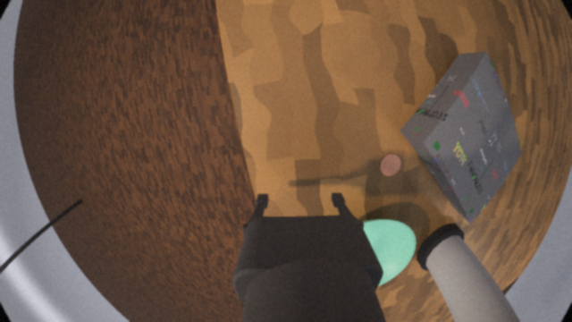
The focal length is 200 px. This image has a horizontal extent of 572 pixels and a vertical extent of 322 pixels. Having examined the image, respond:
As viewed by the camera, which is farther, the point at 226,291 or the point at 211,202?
the point at 226,291

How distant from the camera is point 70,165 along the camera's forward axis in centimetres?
101.3

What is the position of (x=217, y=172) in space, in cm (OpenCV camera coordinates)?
(-33.2, 5.4, 92.3)

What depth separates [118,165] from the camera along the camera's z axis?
3.145 feet

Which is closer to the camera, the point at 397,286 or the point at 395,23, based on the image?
the point at 395,23

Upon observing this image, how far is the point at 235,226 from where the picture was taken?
1033mm

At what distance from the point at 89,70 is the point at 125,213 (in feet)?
3.45

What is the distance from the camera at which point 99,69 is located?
29.28 inches

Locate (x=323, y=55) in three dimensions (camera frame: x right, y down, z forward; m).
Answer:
(0.034, -0.098, 0.164)

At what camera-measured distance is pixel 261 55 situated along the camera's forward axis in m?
0.17

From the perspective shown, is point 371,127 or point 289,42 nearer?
point 289,42

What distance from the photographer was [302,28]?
0.16 meters

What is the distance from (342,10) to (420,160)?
182 mm

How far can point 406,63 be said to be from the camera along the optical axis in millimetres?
158

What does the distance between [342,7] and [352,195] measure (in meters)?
0.20

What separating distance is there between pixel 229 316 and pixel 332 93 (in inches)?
83.93

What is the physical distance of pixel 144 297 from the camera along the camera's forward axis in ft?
5.29
